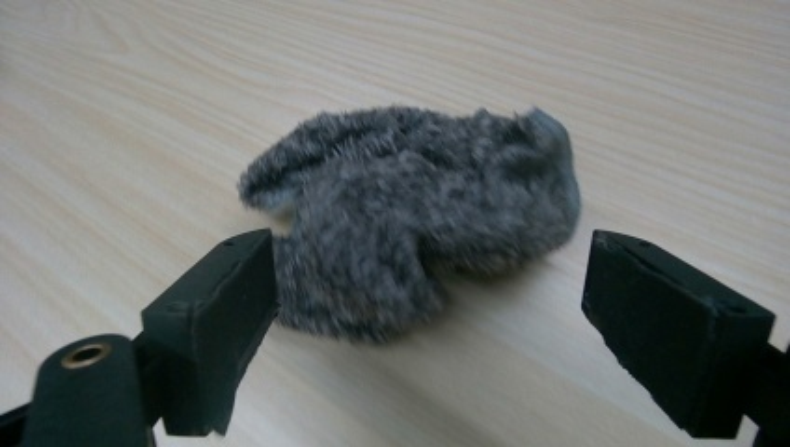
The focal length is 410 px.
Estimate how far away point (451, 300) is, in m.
0.170
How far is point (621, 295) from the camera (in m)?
0.084
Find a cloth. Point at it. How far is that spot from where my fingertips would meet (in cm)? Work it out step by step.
Where the fingertips would meet: at (426, 246), depth ~ 11.2 cm
Cloth: at (416, 215), depth ~ 14.9 cm
Forward = object depth - fingertip depth = 14.9 - 11.2 = 3.7 cm
Right of the fingertips ~ -0.1 cm
Down from the fingertips ~ -0.9 cm
Straight-line distance = sqrt(forward**2 + right**2 + down**2) = sqrt(3.7**2 + (-0.1)**2 + (-0.9)**2) = 3.8 cm
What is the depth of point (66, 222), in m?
0.206
